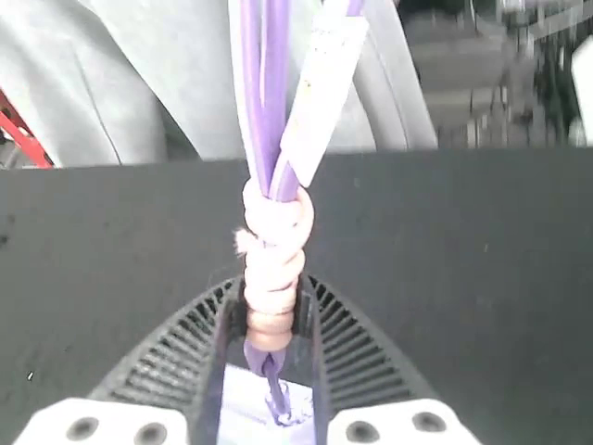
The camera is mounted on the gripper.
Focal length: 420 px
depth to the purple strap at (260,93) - 9.3 centimetres
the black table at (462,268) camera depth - 33.2 centimetres
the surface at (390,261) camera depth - 35.2 centimetres
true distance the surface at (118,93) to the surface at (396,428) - 53.4 centimetres
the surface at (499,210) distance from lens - 34.3 centimetres
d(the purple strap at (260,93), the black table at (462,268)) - 28.6 centimetres
